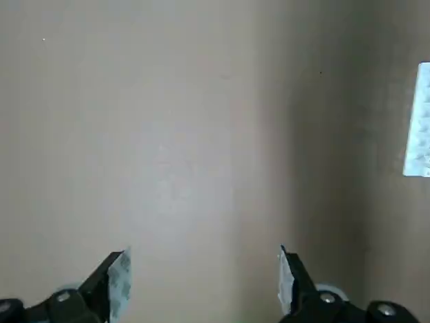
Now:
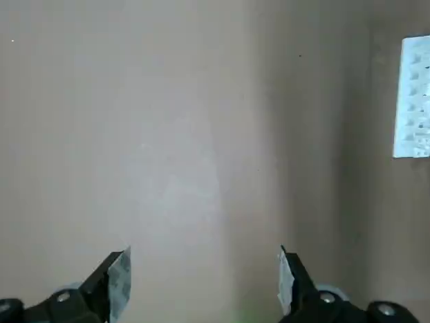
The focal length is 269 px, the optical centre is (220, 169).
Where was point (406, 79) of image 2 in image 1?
[420, 101]
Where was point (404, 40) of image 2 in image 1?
[420, 64]
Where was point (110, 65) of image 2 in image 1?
[135, 69]
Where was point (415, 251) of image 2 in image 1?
[420, 268]
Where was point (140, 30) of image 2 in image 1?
[168, 38]
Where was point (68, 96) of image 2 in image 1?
[91, 97]
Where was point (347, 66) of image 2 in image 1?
[364, 85]
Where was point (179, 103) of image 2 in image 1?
[200, 110]
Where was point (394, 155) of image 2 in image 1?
[404, 173]
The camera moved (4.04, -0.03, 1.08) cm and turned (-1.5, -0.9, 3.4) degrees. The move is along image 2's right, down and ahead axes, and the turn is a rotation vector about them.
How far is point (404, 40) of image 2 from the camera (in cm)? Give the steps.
Same point in image 1: (420, 64)
Lens distortion: small
Without the rotation = (420, 64) rotated by (1.5, 0.9, -3.4) degrees = (422, 42)
Shift in x = 422 - 404 = 18 px
Pixels from centre = 422 - 220 = 202 px
Depth = (focal length * move right - pixels from centre * move ahead) / shift = (269 * 4.04 - 202 * 1.08) / 18 = (1086.76 - 218.16) / 18 = 868.6 / 18 = 48.3 cm
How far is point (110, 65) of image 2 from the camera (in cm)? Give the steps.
Same point in image 1: (135, 69)
Lens distortion: small
Without the rotation = (135, 69) rotated by (1.5, 0.9, -3.4) degrees = (133, 67)
Shift in x = 133 - 110 = 23 px
Pixels from centre = 133 - 220 = -87 px
Depth = (focal length * move right - pixels from centre * move ahead) / shift = (269 * 4.04 - (-87) * 1.08) / 23 = (1086.76 - (-93.96)) / 23 = 1180.72 / 23 = 51.3 cm
